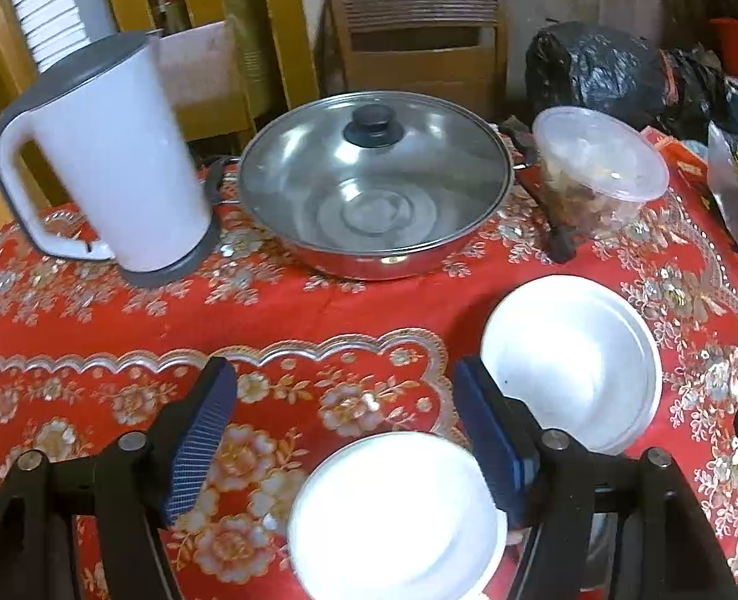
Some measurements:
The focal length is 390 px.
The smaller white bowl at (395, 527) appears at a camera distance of 241 millimeters.
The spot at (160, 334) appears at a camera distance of 345 millimeters.
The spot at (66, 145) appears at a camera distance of 228 millimeters.
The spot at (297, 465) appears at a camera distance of 277 millimeters.
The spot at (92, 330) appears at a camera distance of 349 millimeters.
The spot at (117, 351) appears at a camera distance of 334 millimeters.
